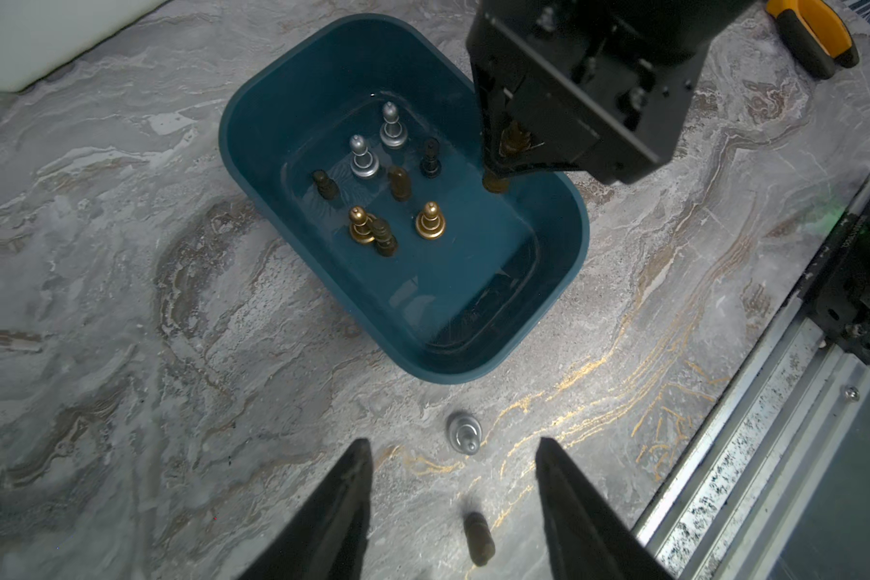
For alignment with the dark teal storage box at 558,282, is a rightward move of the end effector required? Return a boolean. true
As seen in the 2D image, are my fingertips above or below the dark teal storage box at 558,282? below
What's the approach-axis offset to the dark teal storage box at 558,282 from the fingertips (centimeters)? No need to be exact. ~12 cm
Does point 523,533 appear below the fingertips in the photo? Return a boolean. true
